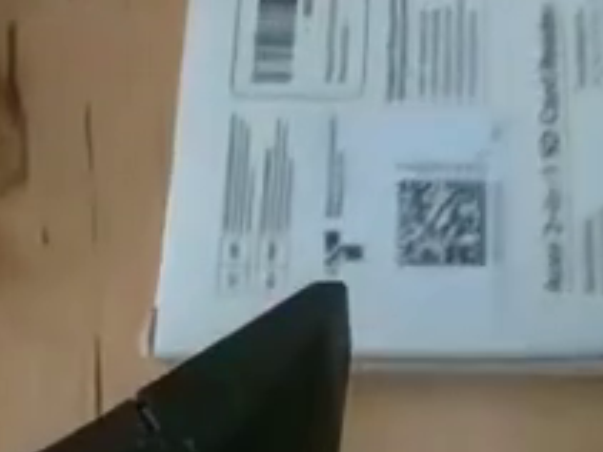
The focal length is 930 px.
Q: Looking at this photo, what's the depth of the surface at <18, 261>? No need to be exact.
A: 0.16 metres
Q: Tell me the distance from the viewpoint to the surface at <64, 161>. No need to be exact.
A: 0.16 metres
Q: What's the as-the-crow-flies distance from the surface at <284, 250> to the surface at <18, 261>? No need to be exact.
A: 0.04 metres
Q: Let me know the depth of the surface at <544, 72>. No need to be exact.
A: 0.15 metres
